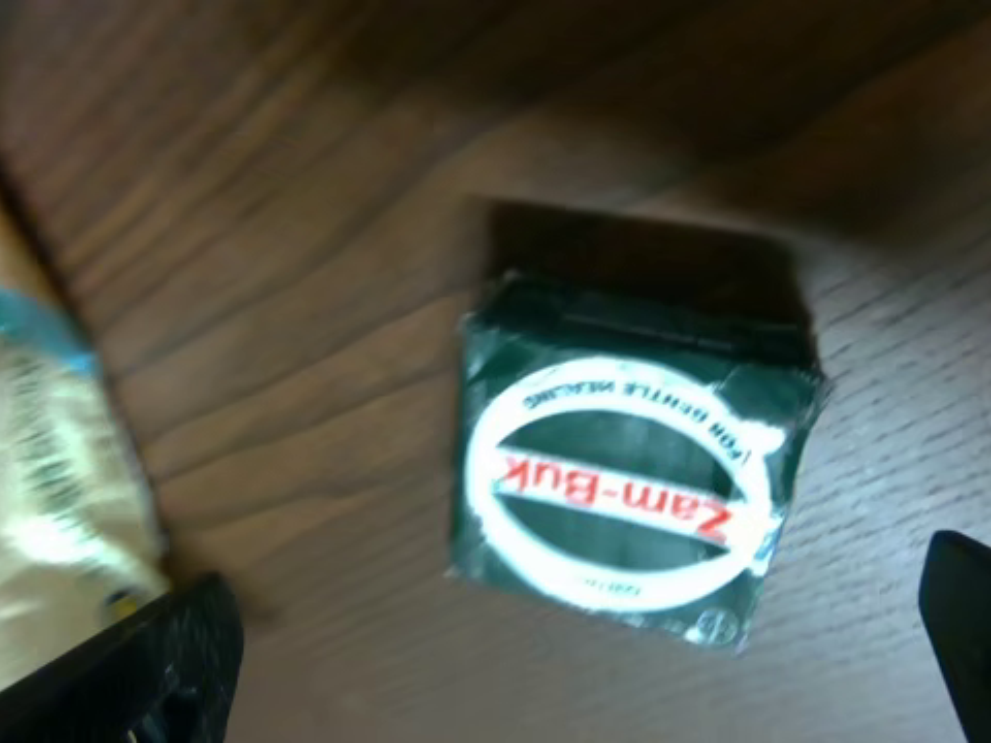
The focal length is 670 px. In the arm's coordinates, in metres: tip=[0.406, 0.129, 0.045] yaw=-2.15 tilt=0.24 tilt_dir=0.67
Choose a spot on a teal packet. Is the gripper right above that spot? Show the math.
Teal packet: pixel (641, 403)
Spot straight below the gripper: (595, 508)
Gap right in the picture ≈ 0.007 m
Gap up in the picture ≈ 0.022 m
Picture right, in the arm's axes = (cos(yaw), sin(yaw)) = (cos(-2.15), sin(-2.15)) = (-0.547, -0.837)
Picture up, in the arm's axes = (-sin(yaw), cos(yaw)) = (0.837, -0.547)
Move = gap right · picture right + gap up · picture up = 0.007 · (-0.547, -0.837) + 0.022 · (0.837, -0.547) = (0.015, -0.018) m
Target = tip + move = (0.406, 0.129) + (0.015, -0.018) = (0.421, 0.111) m
Length of the move = √(0.015² + (-0.018)²) = 0.023 m
Lined up (within 0.02 m)? 0.023 ≥ 0.02, so no
